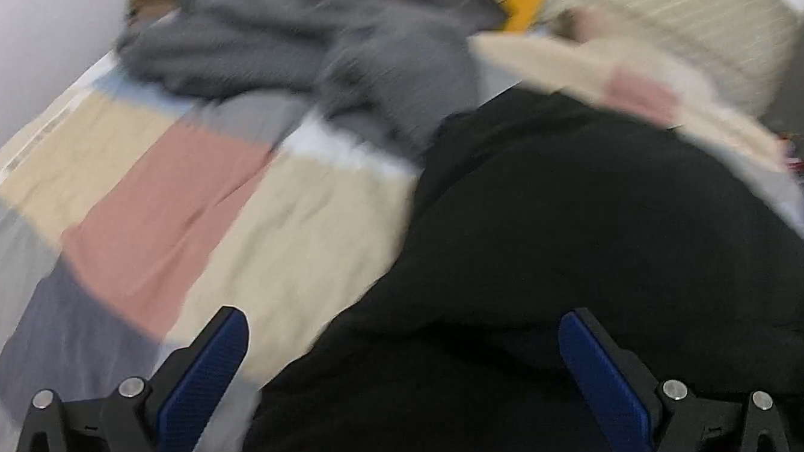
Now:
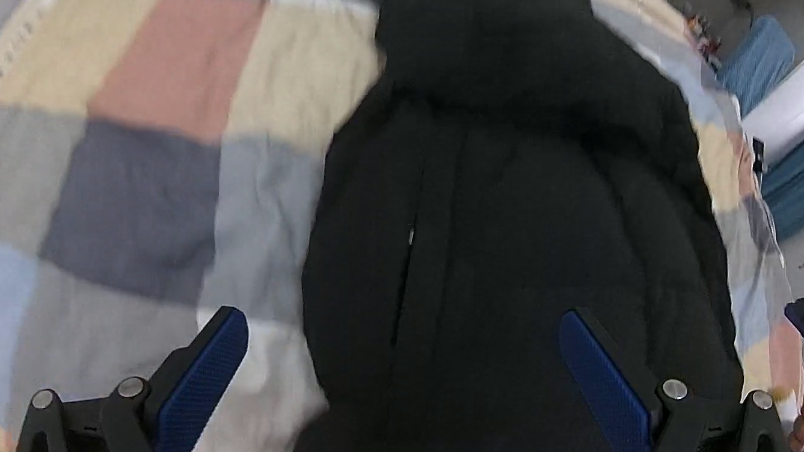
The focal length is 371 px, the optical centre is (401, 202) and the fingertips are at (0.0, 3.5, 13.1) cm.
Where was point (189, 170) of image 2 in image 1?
[122, 366]
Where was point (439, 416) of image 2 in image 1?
out of view
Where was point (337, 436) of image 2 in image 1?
out of view
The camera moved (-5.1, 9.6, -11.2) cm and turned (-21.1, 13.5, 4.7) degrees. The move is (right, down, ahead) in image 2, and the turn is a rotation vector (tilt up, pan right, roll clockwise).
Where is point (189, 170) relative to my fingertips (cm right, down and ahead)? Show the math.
Same point in image 1: (122, 366)
Lens distortion: too large to triangulate
Depth by eye ≈ 28.5 cm
Right of the camera ≈ -18.6 cm
Down from the camera ≈ -2.8 cm
From the fingertips = (right, down, depth) − fingertips = (-18.6, -2.8, 28.5) − (0.0, 3.5, 13.1) = (-18.6, -6.3, 15.4) cm
Would the fingertips close on that exact spot? no
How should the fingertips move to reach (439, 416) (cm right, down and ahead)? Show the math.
Same point in image 1: out of view, so can't triangulate
Depth by eye ≈ 21.4 cm
Right of the camera ≈ 2.5 cm
Down from the camera ≈ 14.0 cm
From the fingertips = (right, down, depth) − fingertips = (2.5, 14.0, 21.4) − (0.0, 3.5, 13.1) = (2.5, 10.5, 8.3) cm
Would the fingertips close on that exact spot? no
